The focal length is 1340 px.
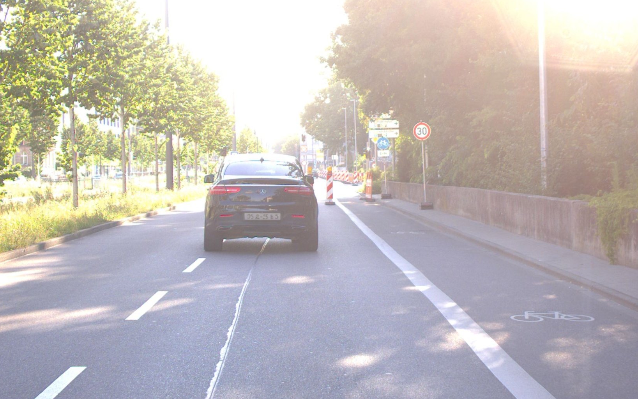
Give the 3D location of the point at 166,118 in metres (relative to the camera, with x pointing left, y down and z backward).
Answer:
(6.47, -3.39, -56.65)

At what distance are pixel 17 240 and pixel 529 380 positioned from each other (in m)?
14.7

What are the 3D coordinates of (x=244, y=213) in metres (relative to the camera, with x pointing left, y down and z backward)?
(1.25, 0.24, -22.26)

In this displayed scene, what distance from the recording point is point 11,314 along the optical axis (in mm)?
13614

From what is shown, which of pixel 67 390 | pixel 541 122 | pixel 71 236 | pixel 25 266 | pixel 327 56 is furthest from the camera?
pixel 327 56

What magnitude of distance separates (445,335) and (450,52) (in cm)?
3238

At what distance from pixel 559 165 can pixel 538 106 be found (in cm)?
500

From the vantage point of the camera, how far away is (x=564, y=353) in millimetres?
10749

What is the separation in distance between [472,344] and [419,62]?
1561 inches

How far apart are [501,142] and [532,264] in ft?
54.1

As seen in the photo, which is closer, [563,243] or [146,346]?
[146,346]

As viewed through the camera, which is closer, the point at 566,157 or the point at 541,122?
the point at 566,157

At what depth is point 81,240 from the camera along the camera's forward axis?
2655 centimetres

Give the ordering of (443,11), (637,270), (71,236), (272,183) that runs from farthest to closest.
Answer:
(443,11) > (71,236) > (272,183) > (637,270)

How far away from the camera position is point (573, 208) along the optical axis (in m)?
22.4

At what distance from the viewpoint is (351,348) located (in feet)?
36.3

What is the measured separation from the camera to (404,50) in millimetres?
49226

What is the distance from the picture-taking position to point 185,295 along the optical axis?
15.4m

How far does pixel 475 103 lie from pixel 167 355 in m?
31.1

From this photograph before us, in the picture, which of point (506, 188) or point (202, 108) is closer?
point (506, 188)

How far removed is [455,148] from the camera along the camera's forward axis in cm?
4764

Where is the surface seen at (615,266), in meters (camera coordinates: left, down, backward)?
(-4.10, 0.92, -18.46)

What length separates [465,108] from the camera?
4113 centimetres
